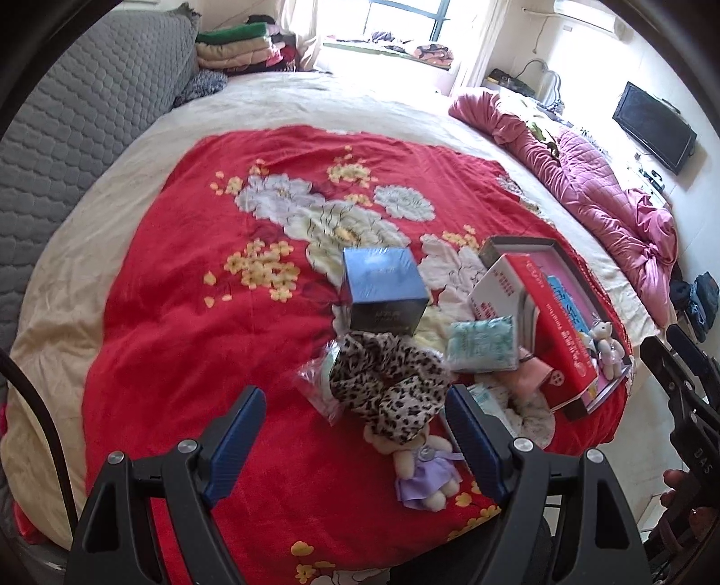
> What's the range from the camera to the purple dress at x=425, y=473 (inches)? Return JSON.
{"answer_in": 7.6}
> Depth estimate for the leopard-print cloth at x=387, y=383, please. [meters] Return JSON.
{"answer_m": 0.222}
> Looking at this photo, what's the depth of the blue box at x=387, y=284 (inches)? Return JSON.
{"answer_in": 10.3}
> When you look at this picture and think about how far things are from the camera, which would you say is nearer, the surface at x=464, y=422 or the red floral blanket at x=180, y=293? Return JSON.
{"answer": "surface at x=464, y=422"}
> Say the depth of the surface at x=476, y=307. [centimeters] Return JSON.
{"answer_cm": 32.9}
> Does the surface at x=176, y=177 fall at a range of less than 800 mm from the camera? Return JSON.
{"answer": true}
